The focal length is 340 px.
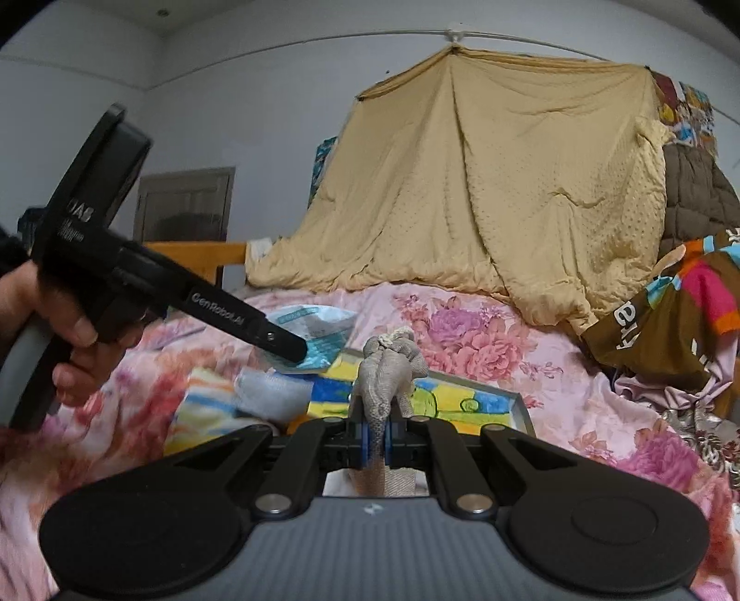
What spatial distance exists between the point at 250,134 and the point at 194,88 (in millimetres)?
719

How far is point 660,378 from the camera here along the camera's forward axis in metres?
0.447

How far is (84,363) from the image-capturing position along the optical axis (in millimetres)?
137

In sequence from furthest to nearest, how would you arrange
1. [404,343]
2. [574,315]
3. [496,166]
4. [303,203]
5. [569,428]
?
[303,203], [496,166], [574,315], [569,428], [404,343]

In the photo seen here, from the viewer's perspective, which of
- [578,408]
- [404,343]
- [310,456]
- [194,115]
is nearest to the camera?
[310,456]

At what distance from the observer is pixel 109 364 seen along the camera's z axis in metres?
0.152

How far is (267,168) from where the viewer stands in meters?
1.495

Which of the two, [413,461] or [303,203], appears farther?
[303,203]

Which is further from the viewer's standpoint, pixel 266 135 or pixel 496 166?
pixel 266 135

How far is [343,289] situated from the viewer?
89.2 centimetres

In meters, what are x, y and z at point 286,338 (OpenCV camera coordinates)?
(-0.048, 0.010, 0.186)

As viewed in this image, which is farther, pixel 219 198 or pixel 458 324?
pixel 219 198

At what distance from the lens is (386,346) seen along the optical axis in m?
0.142

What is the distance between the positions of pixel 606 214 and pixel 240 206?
1.585 metres

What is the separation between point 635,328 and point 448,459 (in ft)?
2.487

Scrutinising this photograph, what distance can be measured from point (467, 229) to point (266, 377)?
2.645 ft

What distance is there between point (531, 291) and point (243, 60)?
1934 millimetres

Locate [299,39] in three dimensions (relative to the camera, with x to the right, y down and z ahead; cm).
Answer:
(-39.7, -147.6, 131.9)

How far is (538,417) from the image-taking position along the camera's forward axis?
1.710ft

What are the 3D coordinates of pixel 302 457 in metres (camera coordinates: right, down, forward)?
(-0.017, 0.032, 0.074)

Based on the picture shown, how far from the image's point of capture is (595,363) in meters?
0.660

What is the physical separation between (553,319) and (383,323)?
1.290ft

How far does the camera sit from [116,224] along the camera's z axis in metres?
1.955
